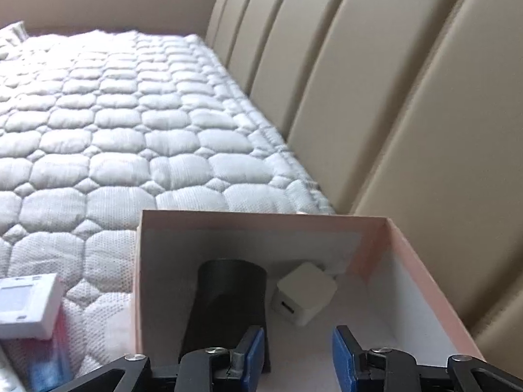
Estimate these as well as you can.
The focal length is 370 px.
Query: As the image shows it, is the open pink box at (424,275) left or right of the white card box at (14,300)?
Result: Right
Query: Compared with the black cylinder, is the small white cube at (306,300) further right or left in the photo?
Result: Right
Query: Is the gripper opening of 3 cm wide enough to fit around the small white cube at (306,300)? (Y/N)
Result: N
